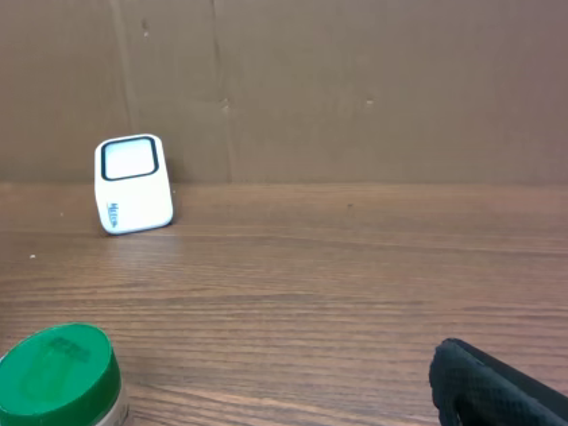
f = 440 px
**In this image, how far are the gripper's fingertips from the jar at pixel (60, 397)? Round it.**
6 inches

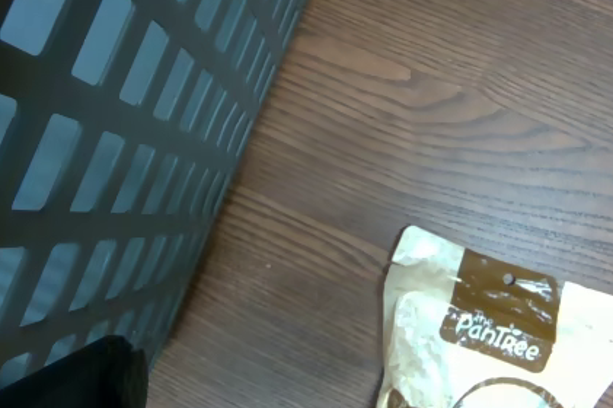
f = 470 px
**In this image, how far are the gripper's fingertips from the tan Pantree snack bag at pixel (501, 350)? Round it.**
9 inches

